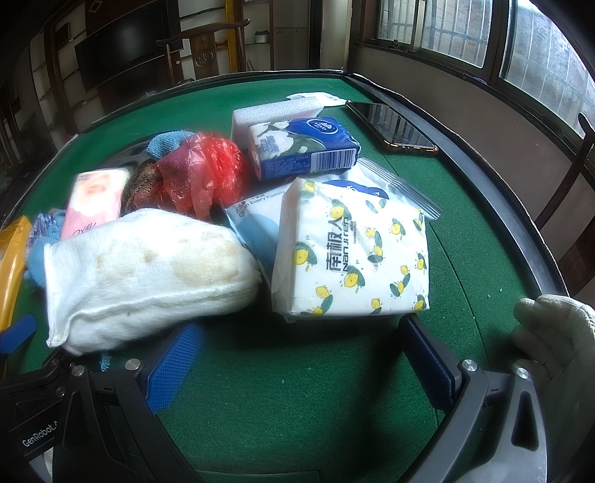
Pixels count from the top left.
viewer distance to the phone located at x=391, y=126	23.8 centimeters.
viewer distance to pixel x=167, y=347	7.4 centimeters.
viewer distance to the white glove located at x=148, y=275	8.1 centimeters.
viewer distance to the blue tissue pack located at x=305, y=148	13.4 centimeters.
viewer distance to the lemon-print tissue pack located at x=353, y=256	8.1 centimeters.
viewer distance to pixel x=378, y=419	8.3 centimeters.
